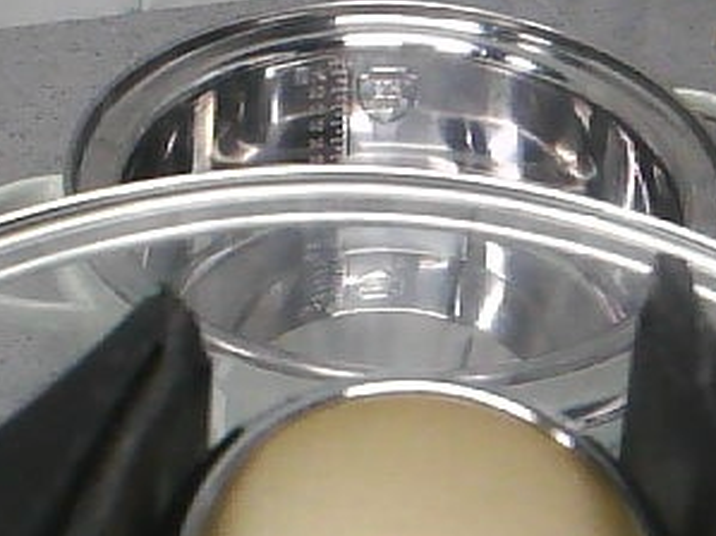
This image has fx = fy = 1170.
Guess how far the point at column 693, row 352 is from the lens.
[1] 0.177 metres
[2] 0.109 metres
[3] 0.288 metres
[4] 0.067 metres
2
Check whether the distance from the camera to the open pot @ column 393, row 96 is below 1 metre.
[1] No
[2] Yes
2
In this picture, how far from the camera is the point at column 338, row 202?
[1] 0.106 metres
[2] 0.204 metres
2
